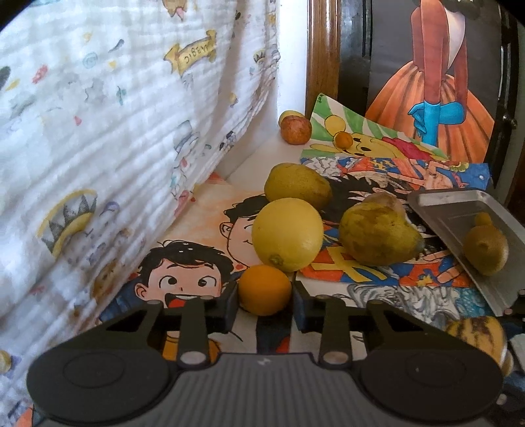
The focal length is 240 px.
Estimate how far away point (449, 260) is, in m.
0.202
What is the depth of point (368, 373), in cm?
5.0
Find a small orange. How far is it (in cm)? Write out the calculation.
Location: (264, 290)
Opposite edges: (261, 264), (268, 315)
Size in pixels = sqrt((268 - 261)**2 + (315 - 264)**2) = 51 px
Real size ~ 3.1 cm
Depth = focal length * real size / size in pixels = 240 * 3.1 / 51 = 14.6 cm
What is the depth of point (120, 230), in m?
0.122
